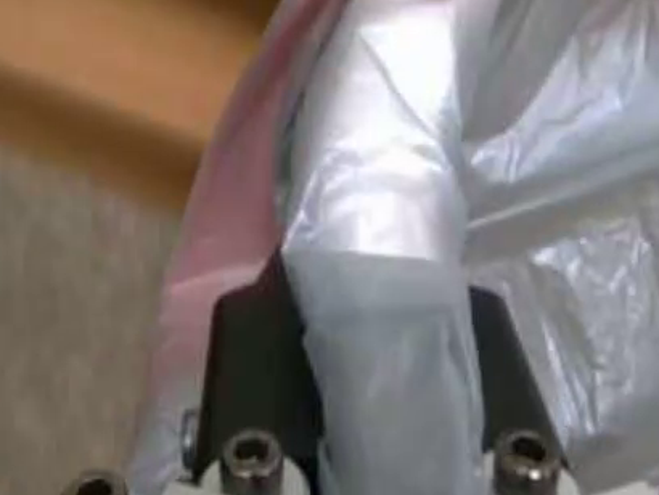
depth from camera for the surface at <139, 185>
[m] 0.465m
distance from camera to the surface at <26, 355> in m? 0.416m
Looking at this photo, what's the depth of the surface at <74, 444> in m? 0.406m
